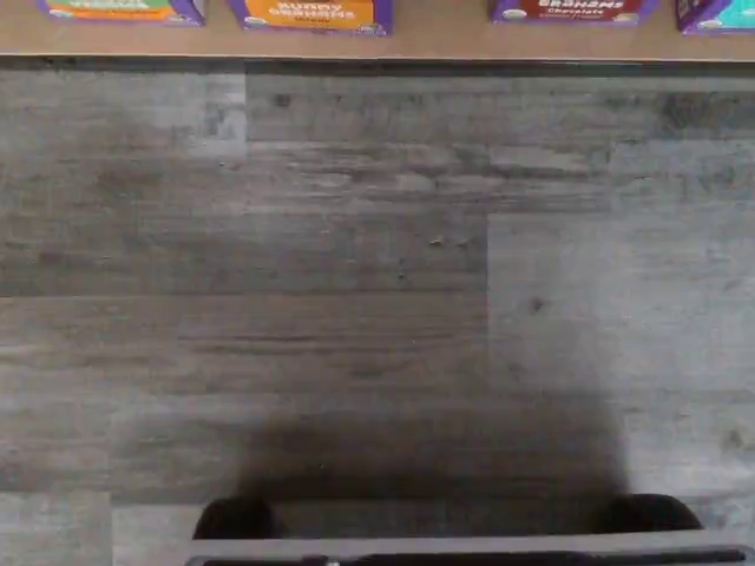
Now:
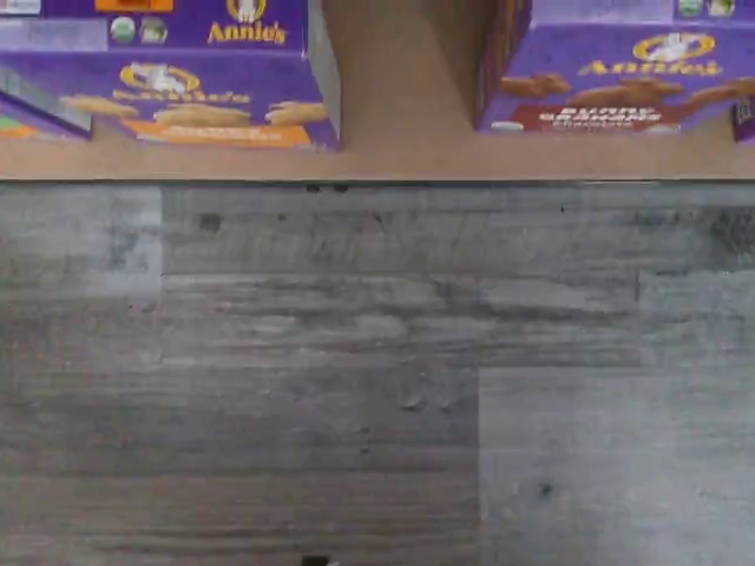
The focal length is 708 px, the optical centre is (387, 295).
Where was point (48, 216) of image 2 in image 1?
[158, 94]
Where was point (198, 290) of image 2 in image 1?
[274, 153]
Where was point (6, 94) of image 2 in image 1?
out of view
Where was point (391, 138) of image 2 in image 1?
[427, 27]
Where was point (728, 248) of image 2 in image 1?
[675, 123]
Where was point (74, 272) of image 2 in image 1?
[178, 138]
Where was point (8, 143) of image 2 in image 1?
[143, 26]
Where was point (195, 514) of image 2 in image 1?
[272, 324]
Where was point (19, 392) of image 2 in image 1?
[135, 230]
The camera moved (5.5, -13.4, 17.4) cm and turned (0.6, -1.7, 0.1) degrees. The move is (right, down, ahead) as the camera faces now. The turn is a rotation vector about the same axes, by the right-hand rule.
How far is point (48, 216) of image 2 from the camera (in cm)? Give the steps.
Match in image 1: (158, 94)
Lens distortion: small
Corrected for the turn = (158, 94) rotated by (-0.6, 1.7, -0.1) degrees = (181, 104)
Parallax in x = 181 - 48 = 133 px
Pixels from centre = 181 - 387 = -206 px
Depth = (focal length × move right - pixels from centre × move ahead) / parallax = (708 × 5.5 - (-206) × 17.4) / 133 = (3894 - (-3584.4)) / 133 = 7478.4 / 133 = 56.2 cm
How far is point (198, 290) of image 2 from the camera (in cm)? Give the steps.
Match in image 1: (274, 153)
Lens distortion: small
Corrected for the turn = (274, 153) rotated by (-0.6, 1.7, -0.1) degrees = (295, 161)
Parallax in y = 161 - 290 = -129 px
Pixels from centre = 161 - 295 = -134 px
Depth = (focal length × move down - pixels from centre × move ahead) / parallax = (708 × (-13.4) - (-134) × 17.4) / (-129) = (-9487.2 - (-2331.6)) / (-129) = -7155.6 / (-129) = 55.5 cm
